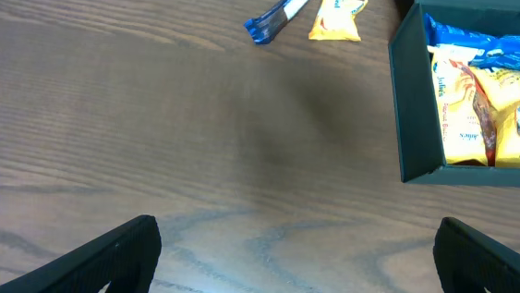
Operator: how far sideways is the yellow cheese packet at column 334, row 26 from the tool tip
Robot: Right 1.9 in.
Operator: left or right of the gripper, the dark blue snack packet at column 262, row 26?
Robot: Left.
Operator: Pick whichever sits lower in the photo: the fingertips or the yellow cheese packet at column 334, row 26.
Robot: The fingertips.
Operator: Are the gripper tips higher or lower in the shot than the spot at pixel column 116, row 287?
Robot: Higher.
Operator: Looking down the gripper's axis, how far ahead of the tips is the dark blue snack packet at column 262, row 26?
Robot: 11.8 in.
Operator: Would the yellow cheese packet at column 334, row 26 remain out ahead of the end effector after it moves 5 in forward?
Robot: Yes.
